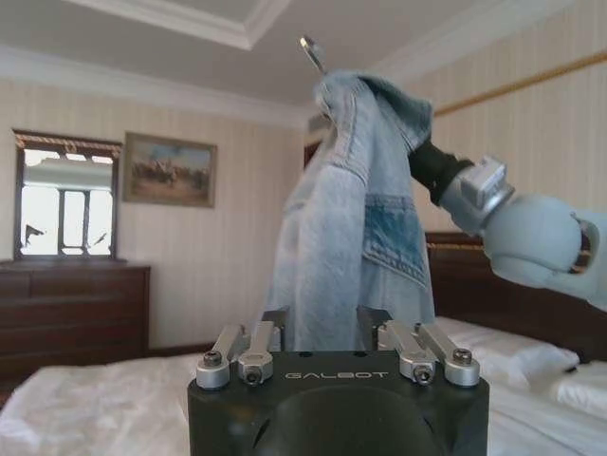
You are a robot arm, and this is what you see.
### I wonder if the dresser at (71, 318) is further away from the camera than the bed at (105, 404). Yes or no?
yes

